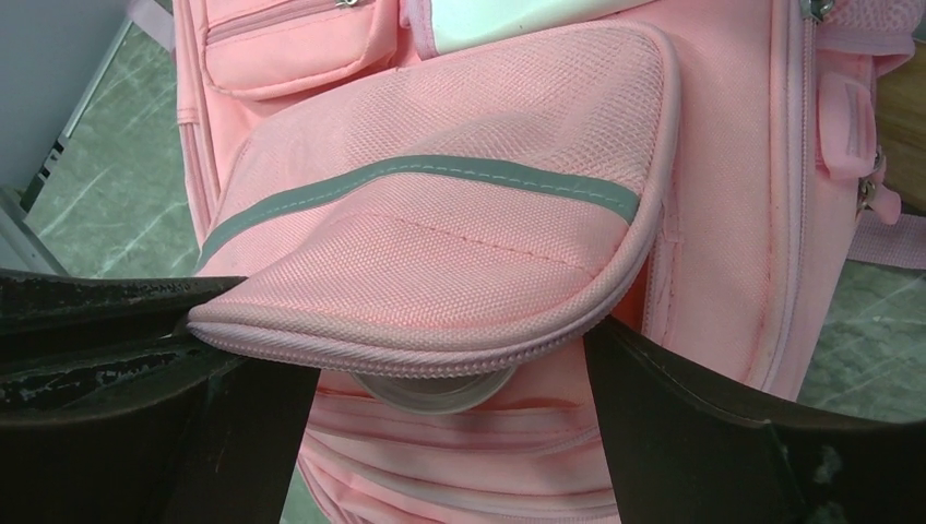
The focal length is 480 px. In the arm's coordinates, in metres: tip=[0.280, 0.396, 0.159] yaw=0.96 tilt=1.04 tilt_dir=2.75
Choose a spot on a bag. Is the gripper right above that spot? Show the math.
Bag: pixel (618, 166)
Going straight down, the gripper lands at: (453, 319)
Gap right in the picture ≈ 0.052 m
Gap up in the picture ≈ 0.037 m
Picture right, in the arm's axes = (cos(yaw), sin(yaw)) = (cos(0.96), sin(0.96)) = (0.574, 0.819)
Picture up, in the arm's axes = (-sin(yaw), cos(yaw)) = (-0.819, 0.574)
Move = gap right · picture right + gap up · picture up = 0.052 · (0.574, 0.819) + 0.037 · (-0.819, 0.574) = (0.000, 0.064) m
Target = tip + move = (0.280, 0.396) + (0.000, 0.064) = (0.280, 0.460) m
Distance to move = √(0.000² + 0.064²) = 0.064 m
Lined up (within 0.02 m)? 0.064 ≥ 0.02, so no
